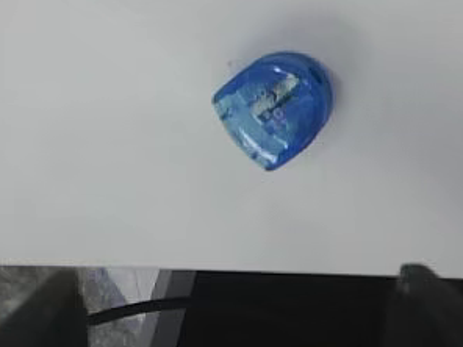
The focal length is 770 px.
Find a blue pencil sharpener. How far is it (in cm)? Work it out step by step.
Position in the image: (276, 103)
Edge pixels: (233, 139), (325, 71)
Span in the image = √((325 - 233)² + (139 - 71)²) = 114 px
Real span ≈ 4.1 cm
Depth = focal length · real span / span in the image = 770 · 4.1 / 114 = 27.7 cm
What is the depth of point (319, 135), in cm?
28.7
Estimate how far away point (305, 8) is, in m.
0.275
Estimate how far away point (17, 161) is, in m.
0.333
